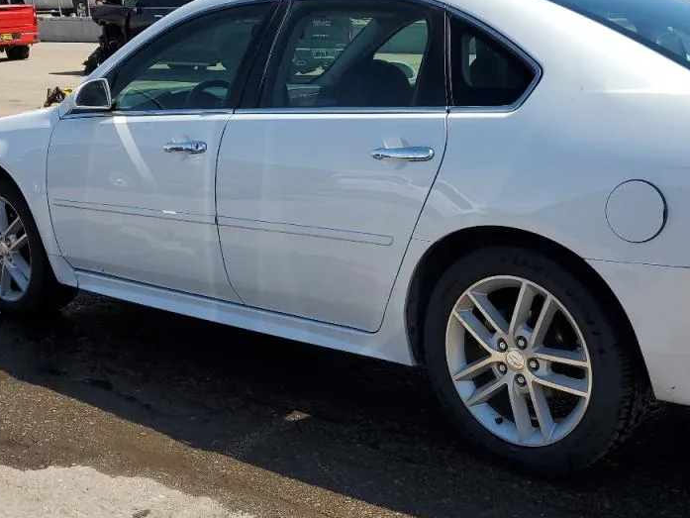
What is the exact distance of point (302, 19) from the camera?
13.2 ft

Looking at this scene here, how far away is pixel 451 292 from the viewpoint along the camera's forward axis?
3.40 m

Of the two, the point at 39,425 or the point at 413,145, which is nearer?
the point at 413,145

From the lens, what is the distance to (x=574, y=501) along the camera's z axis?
3217 millimetres

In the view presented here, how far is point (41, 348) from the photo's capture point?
16.4ft

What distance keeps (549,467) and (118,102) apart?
2.52 metres

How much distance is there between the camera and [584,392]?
316 cm

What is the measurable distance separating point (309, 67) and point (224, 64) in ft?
1.52

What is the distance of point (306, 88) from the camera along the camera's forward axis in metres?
3.89

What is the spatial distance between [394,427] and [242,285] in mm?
819

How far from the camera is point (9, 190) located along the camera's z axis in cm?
517

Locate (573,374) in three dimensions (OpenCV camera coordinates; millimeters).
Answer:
(741, 376, 3284)

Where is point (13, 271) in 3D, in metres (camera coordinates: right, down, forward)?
(-1.64, 0.06, 5.30)

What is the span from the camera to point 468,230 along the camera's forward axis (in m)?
3.33

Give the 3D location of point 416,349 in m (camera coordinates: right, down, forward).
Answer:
(0.25, 0.32, 3.63)

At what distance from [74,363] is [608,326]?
8.69ft

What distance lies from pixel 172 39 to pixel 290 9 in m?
0.70

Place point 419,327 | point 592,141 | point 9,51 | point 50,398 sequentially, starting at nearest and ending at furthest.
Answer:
1. point 592,141
2. point 419,327
3. point 50,398
4. point 9,51

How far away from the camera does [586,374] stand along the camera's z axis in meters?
3.16

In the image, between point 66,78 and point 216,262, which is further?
point 66,78

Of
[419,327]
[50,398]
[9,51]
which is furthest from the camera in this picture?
[9,51]

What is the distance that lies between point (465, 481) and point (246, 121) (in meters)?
1.60

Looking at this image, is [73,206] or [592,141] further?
[73,206]
